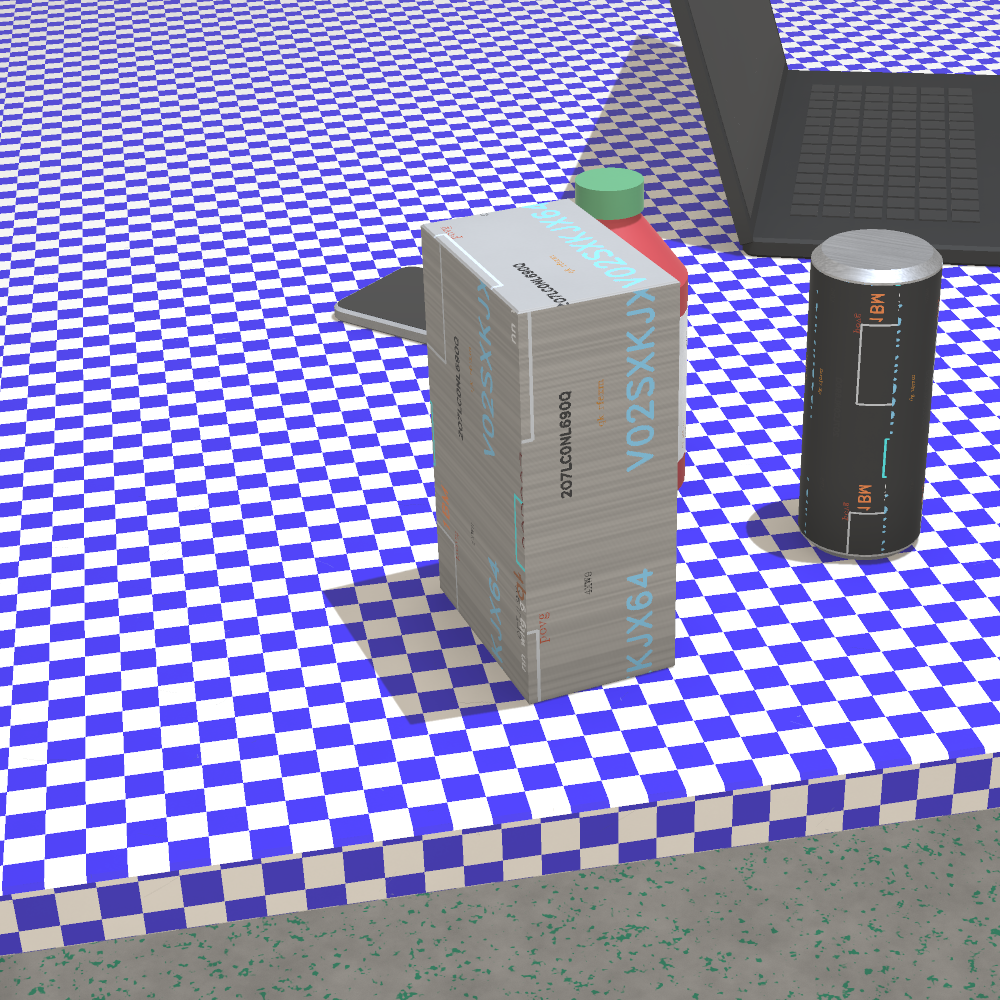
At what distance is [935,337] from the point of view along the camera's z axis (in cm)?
80.4

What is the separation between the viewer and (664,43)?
5.078 feet

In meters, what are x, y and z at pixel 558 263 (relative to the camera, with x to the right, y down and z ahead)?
(0.021, -0.086, 0.712)

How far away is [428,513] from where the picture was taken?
0.89 meters

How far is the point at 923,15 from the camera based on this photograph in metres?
1.60

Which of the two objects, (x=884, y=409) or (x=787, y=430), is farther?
(x=787, y=430)

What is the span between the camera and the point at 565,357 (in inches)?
27.16

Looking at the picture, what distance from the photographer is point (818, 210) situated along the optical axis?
1.18 meters

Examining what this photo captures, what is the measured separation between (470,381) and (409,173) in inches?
23.15

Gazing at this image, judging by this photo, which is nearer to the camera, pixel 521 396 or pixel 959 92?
pixel 521 396

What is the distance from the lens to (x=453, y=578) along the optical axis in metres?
0.81

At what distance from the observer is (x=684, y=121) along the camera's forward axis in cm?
137.4

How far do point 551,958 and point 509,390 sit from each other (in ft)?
4.32

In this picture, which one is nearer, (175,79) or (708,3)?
(708,3)

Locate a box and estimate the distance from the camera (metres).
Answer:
(554,443), 0.704 metres

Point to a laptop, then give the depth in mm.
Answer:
[841,142], 1284 mm

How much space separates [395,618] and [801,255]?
440mm

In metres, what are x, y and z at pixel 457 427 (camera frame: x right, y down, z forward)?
(-0.017, -0.028, 0.763)

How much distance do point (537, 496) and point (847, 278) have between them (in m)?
0.17
